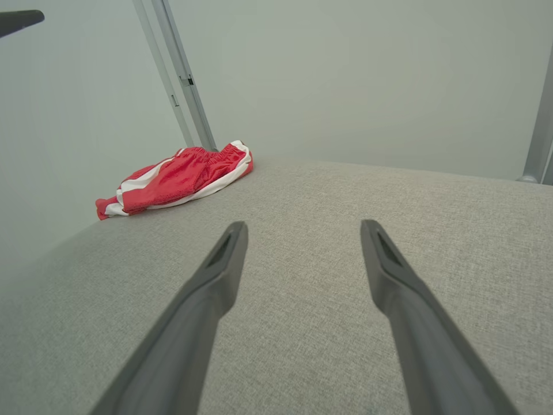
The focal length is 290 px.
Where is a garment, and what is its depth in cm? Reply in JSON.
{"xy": [197, 172], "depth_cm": 42.8}
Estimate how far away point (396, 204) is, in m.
0.324
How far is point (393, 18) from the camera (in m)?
0.570
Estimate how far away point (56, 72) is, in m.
0.653
